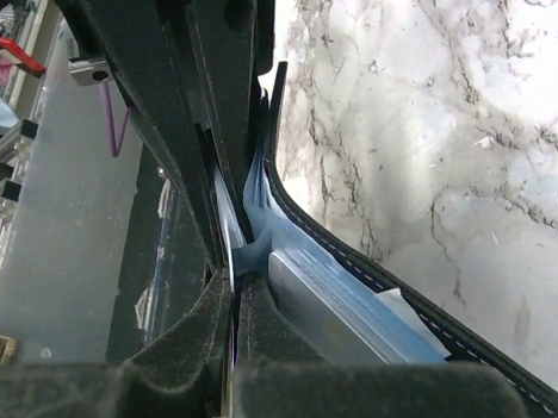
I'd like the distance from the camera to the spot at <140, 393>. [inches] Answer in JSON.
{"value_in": 1.6}
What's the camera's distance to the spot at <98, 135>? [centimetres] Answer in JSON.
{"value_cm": 58.3}
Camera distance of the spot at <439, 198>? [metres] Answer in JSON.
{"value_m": 0.235}
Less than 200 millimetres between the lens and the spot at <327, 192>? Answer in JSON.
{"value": false}
